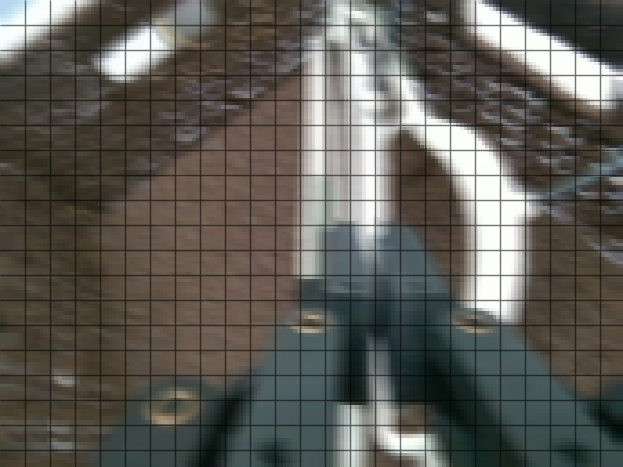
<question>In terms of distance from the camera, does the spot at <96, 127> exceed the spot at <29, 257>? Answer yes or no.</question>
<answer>yes</answer>
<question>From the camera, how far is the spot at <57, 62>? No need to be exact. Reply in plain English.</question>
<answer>I'd estimate 26 cm.</answer>
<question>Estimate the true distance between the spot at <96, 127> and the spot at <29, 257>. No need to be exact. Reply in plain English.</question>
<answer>Around 10 cm, point to point.</answer>
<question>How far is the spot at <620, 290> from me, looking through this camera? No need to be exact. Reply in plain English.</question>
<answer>It's roughly 19 cm from the lens.</answer>
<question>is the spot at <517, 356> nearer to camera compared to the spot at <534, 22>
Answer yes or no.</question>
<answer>yes</answer>
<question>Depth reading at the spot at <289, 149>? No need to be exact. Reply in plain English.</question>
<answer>About 30 cm.</answer>
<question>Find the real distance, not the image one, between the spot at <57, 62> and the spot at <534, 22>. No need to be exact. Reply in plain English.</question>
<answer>That's roughly 26 cm.</answer>
